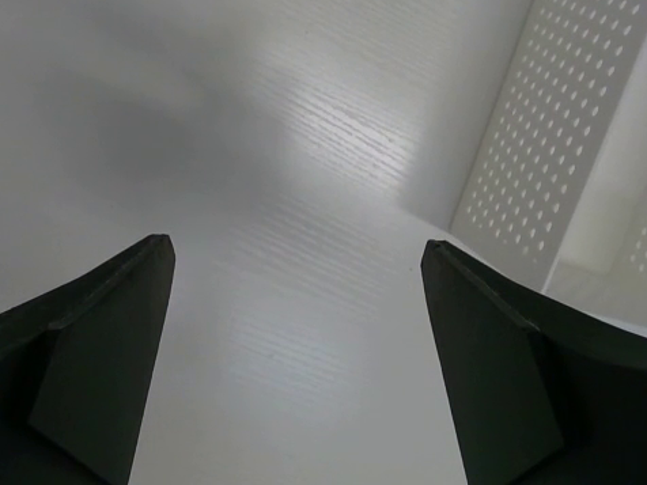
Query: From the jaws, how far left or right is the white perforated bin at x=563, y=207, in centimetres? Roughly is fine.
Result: Right: 12 cm.
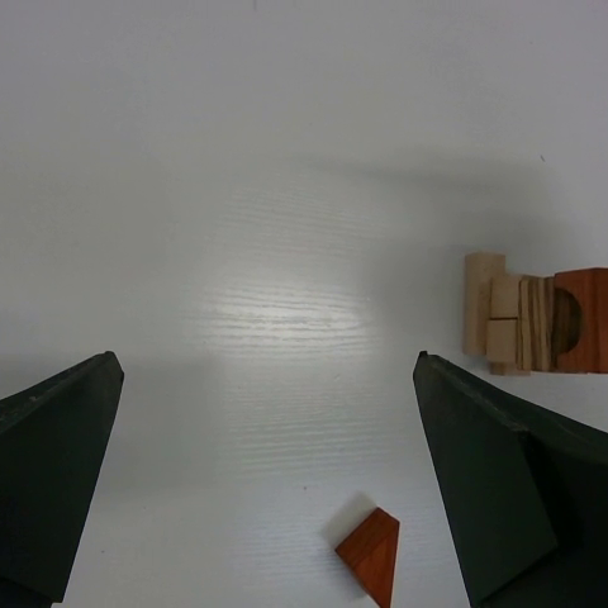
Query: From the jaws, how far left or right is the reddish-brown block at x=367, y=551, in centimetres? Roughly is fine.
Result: Right: 6 cm.
